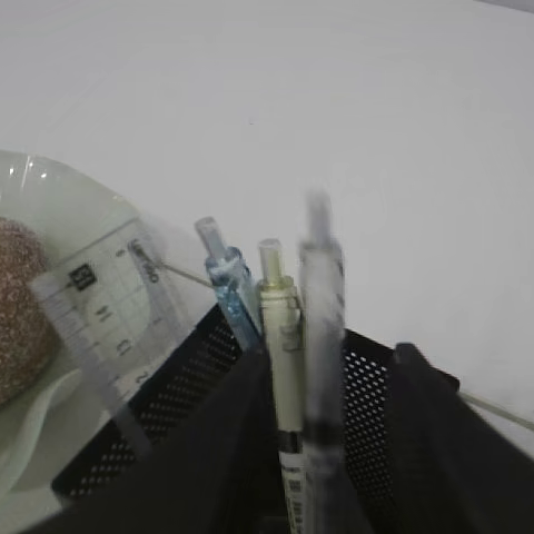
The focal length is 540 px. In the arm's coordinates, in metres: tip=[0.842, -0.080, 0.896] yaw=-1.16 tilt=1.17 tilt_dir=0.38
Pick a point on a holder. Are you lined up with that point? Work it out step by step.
Holder: pixel (366, 384)
Spot straight below the gripper: (302, 533)
Error right in the picture ≈ 0.014 m
Error up in the picture ≈ 0.015 m
Picture right, in the arm's axes = (cos(yaw), sin(yaw)) = (cos(-1.16), sin(-1.16)) = (0.399, -0.917)
Picture up, in the arm's axes = (-sin(yaw), cos(yaw)) = (0.917, 0.399)
Move = error right * picture right + error up * picture up = 0.014 * (0.399, -0.917) + 0.015 * (0.917, 0.399) = (0.019, -0.007) m
Target = tip + move = (0.842, -0.080) + (0.019, -0.007) = (0.861, -0.087) m
Distance to move = sqrt(0.019^2 + (-0.007)^2) = 0.02025 m
Lined up (within 0.02 m)? 0.02025 >= 0.02, so no
